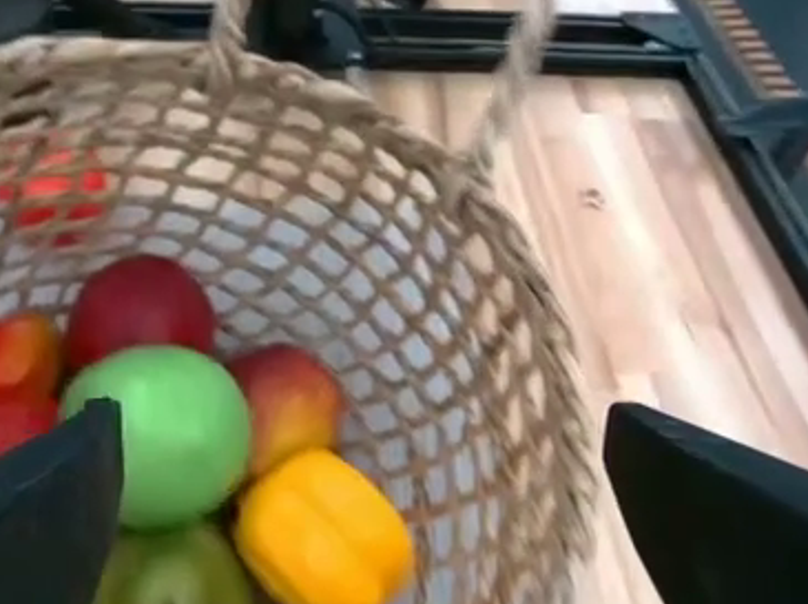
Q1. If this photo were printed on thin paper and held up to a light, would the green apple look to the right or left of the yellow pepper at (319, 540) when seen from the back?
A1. Right

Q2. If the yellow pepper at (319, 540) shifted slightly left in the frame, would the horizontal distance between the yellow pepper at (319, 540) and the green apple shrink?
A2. Yes

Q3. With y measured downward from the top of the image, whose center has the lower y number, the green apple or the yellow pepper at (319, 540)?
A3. The green apple

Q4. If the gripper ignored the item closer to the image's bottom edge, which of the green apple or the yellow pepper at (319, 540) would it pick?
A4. The green apple

